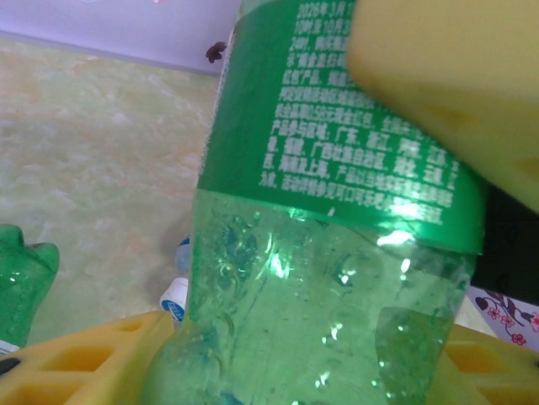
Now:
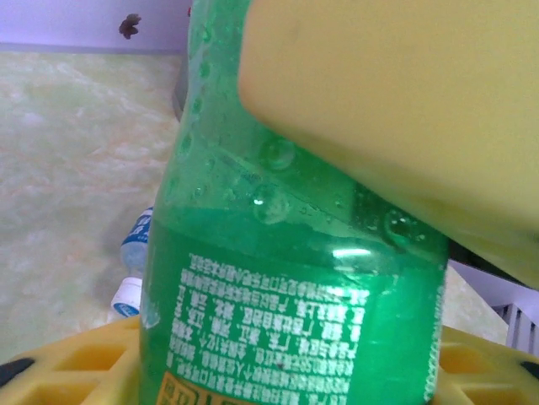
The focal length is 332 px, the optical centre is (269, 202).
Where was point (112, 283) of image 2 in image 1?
[161, 280]
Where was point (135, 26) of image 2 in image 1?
[220, 53]
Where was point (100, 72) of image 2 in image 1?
[183, 88]
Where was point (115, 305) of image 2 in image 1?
[163, 302]
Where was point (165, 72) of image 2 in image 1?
hidden
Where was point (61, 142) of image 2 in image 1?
[140, 142]
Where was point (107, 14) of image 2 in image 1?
[199, 39]
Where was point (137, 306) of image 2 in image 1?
[184, 306]
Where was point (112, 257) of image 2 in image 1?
[166, 257]
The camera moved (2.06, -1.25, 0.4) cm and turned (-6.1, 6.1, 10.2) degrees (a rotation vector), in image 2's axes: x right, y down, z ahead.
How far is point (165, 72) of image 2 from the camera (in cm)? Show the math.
In image 1: hidden, so can't triangulate
Depth ≈ 52.7 cm
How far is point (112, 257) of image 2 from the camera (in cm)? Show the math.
In image 1: (166, 257)
Lens distortion: small
Corrected for the turn = (166, 257) rotated by (6.1, -6.1, -10.2) degrees = (137, 244)
Parallax in x = 137 - 112 = 25 px
Pixels from centre = 137 - 269 = -132 px
Depth = (focal length · move right - pixels from centre · move ahead) / parallax = (332 · 2.06 - (-132) · 0.4) / 25 = (683.92 - (-52.8)) / 25 = 736.72 / 25 = 29.5 cm
